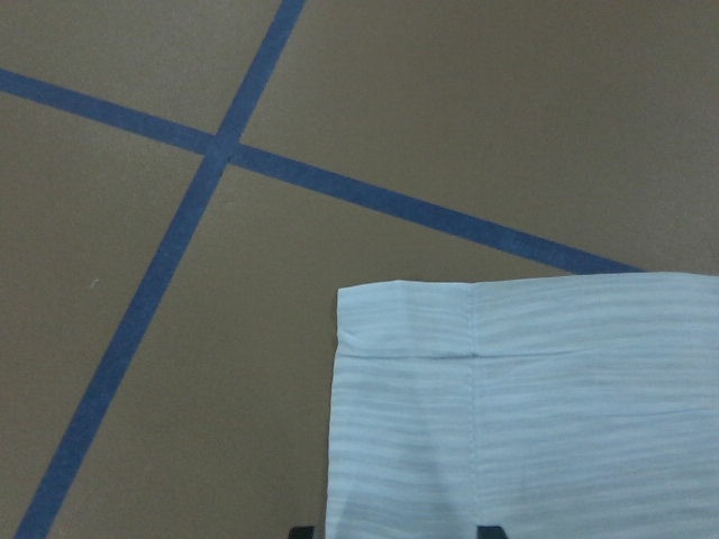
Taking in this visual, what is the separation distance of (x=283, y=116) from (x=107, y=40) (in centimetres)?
8.7

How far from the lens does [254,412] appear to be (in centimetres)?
17.6

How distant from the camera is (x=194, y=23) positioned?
0.23 metres

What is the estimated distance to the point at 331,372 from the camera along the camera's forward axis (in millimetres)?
180

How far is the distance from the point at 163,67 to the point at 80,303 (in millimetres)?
104

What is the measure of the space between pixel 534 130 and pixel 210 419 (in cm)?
16.4

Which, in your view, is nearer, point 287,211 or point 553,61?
point 287,211

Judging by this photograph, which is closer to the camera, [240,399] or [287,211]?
[240,399]

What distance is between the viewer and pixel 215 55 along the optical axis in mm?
222

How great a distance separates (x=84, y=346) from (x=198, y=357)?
0.133ft

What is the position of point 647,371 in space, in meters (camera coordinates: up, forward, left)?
(-0.033, 0.177, -0.098)

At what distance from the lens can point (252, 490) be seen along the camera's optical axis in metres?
0.17

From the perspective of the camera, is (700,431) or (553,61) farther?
(553,61)

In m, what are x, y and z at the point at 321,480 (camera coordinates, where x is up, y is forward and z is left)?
(-0.067, 0.169, 0.012)

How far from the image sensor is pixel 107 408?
17.7cm

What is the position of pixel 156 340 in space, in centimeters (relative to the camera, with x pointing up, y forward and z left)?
(-2.4, 18.4, 7.2)

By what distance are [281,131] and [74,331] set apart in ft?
0.35

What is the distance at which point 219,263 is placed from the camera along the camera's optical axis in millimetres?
193

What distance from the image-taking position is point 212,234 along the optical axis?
19.6 cm

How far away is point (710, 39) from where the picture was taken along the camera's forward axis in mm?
223

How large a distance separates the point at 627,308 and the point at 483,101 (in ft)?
0.32
